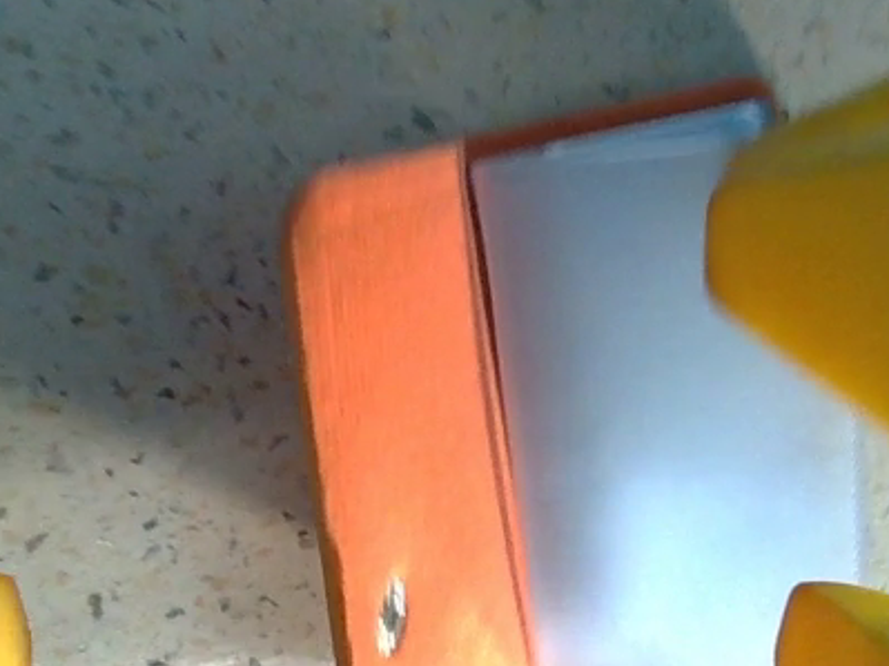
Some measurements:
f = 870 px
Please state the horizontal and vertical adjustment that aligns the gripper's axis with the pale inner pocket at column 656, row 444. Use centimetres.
4.8 cm to the right and 2.3 cm down.
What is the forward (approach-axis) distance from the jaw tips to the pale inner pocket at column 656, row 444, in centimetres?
6.6 cm.
